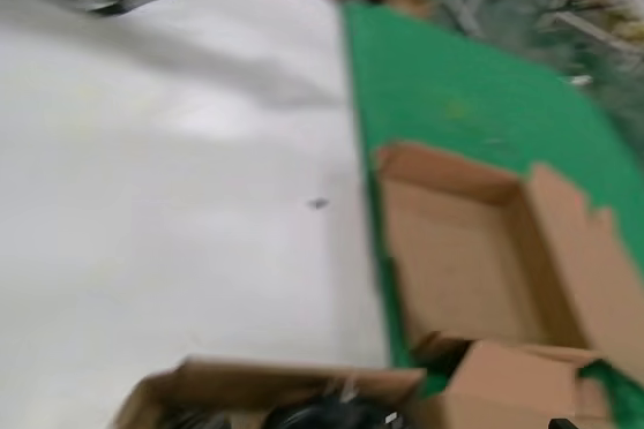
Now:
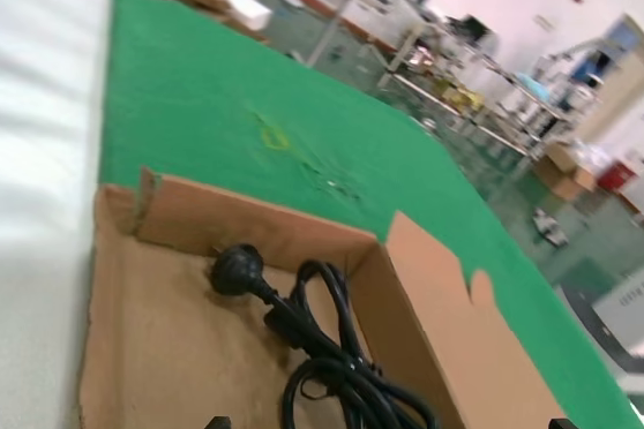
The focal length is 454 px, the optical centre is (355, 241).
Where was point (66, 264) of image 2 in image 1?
[358, 188]
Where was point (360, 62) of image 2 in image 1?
[521, 2]
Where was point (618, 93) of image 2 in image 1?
out of view
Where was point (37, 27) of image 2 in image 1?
[313, 48]
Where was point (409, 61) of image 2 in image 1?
out of view
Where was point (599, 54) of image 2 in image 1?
out of view
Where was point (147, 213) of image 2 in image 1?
[396, 162]
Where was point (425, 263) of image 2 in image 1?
[559, 197]
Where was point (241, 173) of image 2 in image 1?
[435, 136]
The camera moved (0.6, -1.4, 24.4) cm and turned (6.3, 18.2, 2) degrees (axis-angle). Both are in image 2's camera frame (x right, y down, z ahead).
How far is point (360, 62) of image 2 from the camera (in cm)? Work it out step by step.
In image 1: (521, 2)
Lens distortion: small
Corrected for the turn = (521, 2) rotated by (-6.3, -18.2, -2) degrees = (359, 71)
Disparity in y = 71 - 62 = 9 px, too small to triangulate
Estimated depth ≈ 452.4 cm
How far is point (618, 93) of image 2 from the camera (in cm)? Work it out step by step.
In image 1: out of view, so can't triangulate
Estimated depth ≈ 562.5 cm
